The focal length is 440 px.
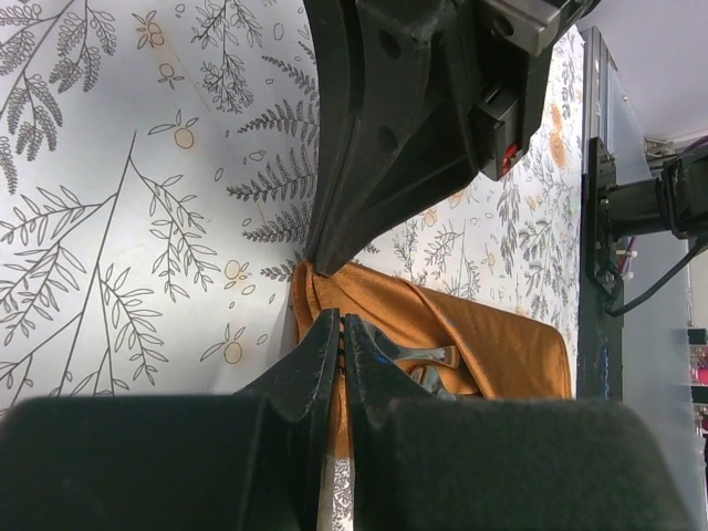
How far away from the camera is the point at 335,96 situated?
0.14 metres

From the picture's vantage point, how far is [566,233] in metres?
0.44

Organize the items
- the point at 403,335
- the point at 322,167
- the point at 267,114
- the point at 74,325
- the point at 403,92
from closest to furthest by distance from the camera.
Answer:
the point at 403,92, the point at 74,325, the point at 322,167, the point at 267,114, the point at 403,335

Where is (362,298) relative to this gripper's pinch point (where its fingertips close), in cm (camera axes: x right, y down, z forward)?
(1.0, -0.4, 6.9)

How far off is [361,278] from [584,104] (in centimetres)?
48.5

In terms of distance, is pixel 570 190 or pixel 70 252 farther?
pixel 570 190

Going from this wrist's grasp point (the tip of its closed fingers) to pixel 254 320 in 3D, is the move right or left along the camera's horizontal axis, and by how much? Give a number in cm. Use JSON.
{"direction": "left", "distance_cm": 3.7}

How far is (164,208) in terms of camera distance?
164 millimetres

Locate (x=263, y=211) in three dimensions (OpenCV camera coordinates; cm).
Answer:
(-3.6, -2.6, 19.4)

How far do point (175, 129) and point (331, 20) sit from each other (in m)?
0.08

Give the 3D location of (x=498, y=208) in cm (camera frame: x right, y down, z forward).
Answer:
(12.2, -4.9, 34.6)

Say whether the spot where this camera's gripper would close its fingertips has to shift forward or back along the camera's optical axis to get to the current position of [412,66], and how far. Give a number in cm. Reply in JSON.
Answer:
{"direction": "back", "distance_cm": 4.3}

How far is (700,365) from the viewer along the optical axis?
81.6cm

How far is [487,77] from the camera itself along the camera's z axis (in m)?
0.13

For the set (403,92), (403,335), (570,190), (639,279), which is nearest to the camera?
(403,92)

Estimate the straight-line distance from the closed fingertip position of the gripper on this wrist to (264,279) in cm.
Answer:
5.4

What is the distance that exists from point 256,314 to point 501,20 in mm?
136

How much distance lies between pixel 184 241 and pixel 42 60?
0.244 feet

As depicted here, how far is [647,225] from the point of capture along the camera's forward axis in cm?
47.3

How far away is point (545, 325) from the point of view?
1.101 feet

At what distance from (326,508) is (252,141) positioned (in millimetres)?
160

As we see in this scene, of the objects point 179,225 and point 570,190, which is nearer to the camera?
point 179,225

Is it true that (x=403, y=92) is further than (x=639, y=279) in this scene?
No

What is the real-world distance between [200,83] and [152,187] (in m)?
0.05

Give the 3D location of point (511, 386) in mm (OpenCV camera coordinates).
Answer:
(113, 79, 292)

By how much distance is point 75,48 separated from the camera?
0.15 m

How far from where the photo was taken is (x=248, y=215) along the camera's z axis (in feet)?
0.62
